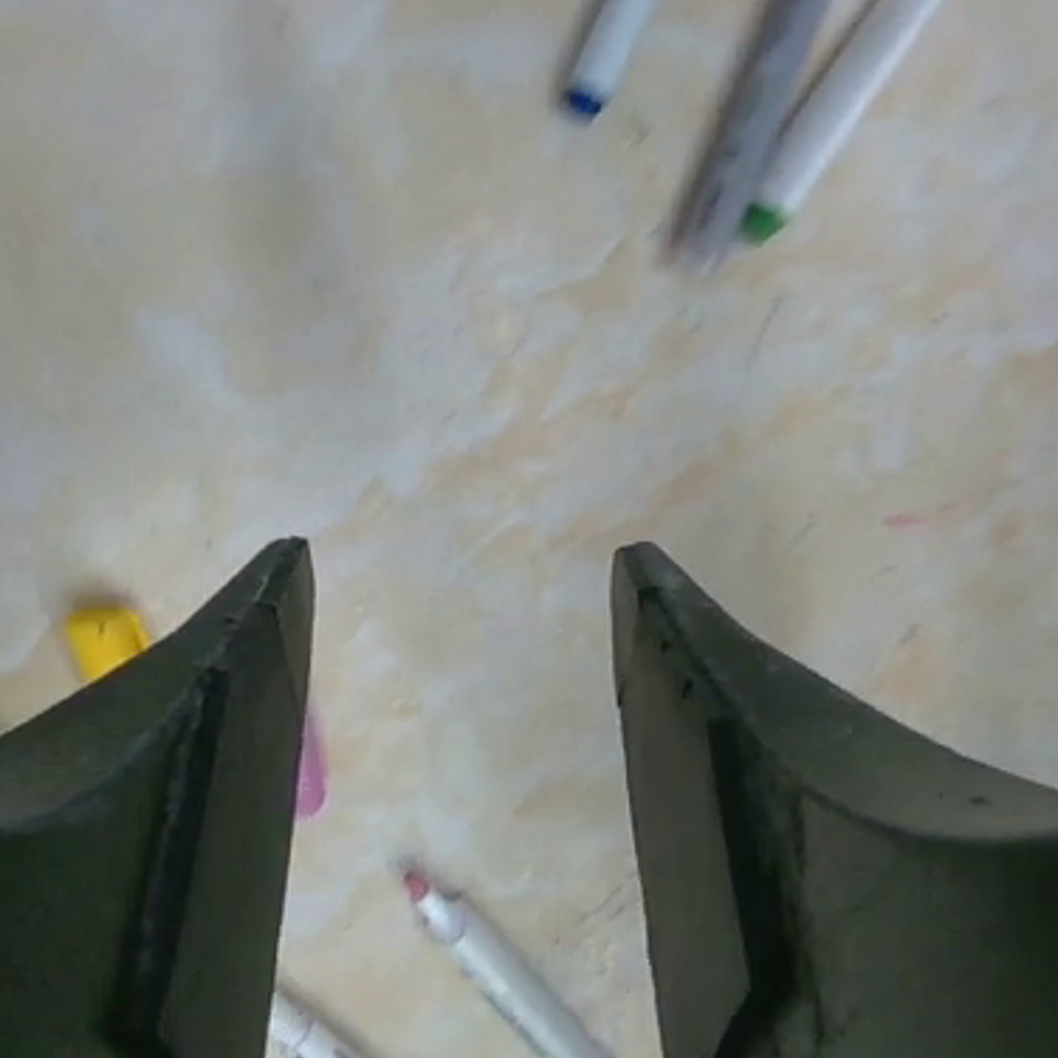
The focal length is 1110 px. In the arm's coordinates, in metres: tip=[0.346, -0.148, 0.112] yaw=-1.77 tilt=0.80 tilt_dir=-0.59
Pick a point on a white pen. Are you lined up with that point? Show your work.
White pen: pixel (455, 923)
Going straight down, the gripper lands at: (314, 462)
Gap right in the image ≈ 0.032 m
Gap up in the image ≈ -0.118 m
Image right, in the arm's axes = (cos(yaw), sin(yaw)) = (cos(-1.77), sin(-1.77)) = (-0.198, -0.980)
Image up, in the arm's axes = (-sin(yaw), cos(yaw)) = (0.980, -0.198)
Move = gap right × image right + gap up × image up = 0.032 × (-0.198, -0.980) + (-0.118) × (0.980, -0.198) = (-0.122, -0.008) m
Goal = tip + move = (0.346, -0.148) + (-0.122, -0.008) = (0.224, -0.156) m
Length of the move = √((-0.122)² + (-0.008)²) = 0.122 m
Lined up (within 0.02 m)? 0.122 ≥ 0.02, so no
